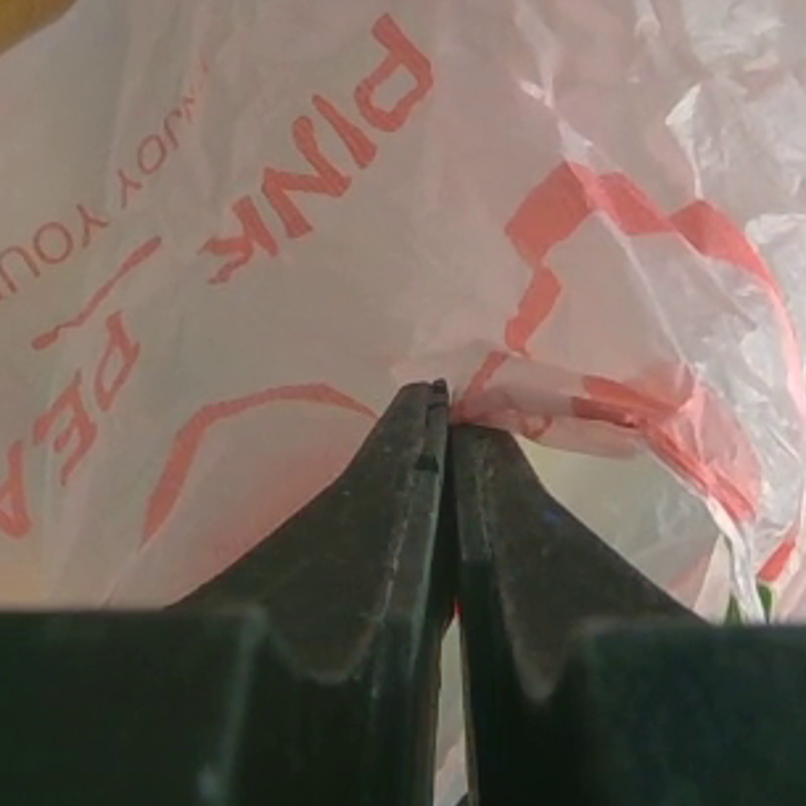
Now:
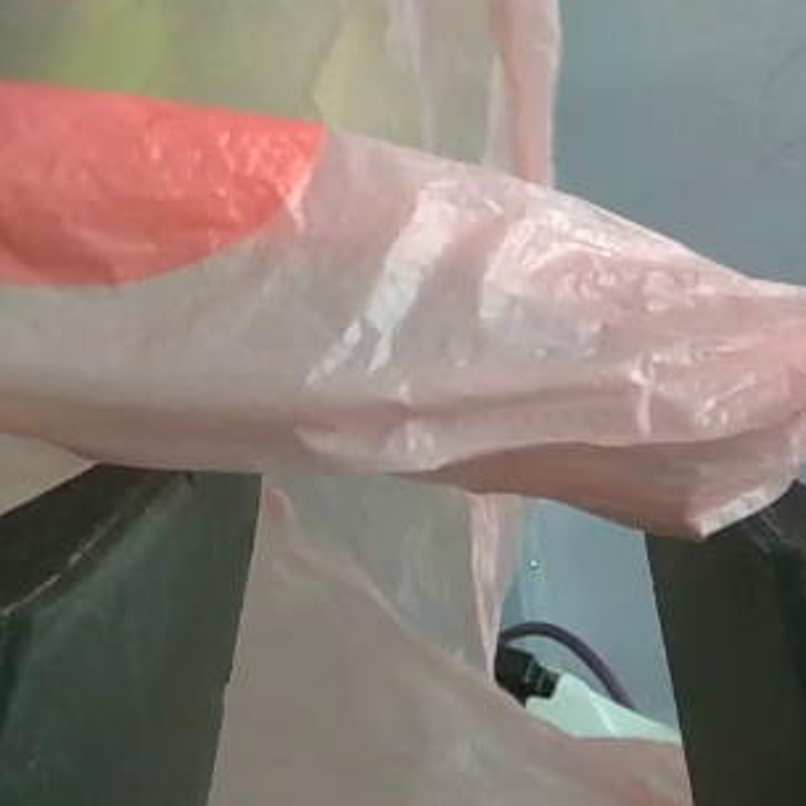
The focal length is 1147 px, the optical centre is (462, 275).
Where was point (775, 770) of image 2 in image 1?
on the gripper
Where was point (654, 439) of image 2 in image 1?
moved
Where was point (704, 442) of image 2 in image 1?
moved
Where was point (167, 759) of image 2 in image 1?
on the gripper
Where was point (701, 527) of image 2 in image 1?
on the gripper
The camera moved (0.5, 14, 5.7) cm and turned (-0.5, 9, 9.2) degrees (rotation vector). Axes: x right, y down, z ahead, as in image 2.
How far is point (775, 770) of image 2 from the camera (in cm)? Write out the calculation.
In image 1: it moves with the camera, so can't triangulate
Depth by eye ≈ 8.5 cm
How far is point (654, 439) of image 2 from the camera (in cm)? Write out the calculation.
In image 1: it moved, so can't triangulate
Depth by eye ≈ 10.0 cm
